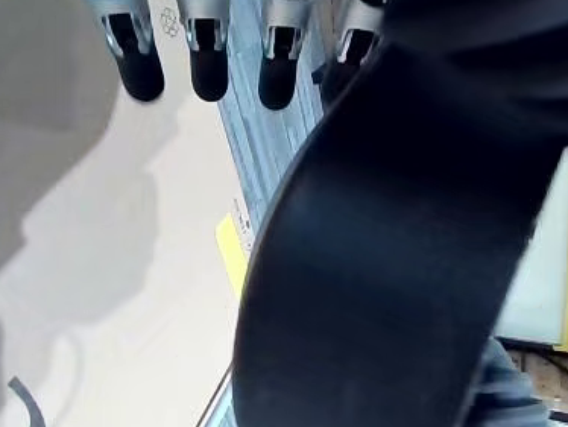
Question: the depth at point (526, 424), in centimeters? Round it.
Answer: about 16 centimeters

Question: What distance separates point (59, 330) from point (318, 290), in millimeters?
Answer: about 234 millimeters

